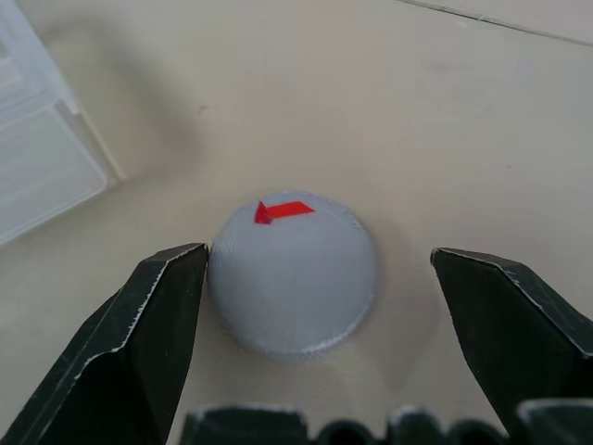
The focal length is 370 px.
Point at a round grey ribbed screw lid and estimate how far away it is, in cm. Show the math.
Location: (293, 277)
Opposite edges: (219, 310), (369, 235)
Span in the image = √((369 - 219)² + (310 - 235)²) = 168 px
Physical span ≈ 4.7 cm
Distance from the camera = focal length × physical span / span in the image = 370 × 4.7 / 168 = 10.4 cm
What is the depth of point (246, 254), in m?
0.094
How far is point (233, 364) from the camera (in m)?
0.094
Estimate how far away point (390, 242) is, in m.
0.110
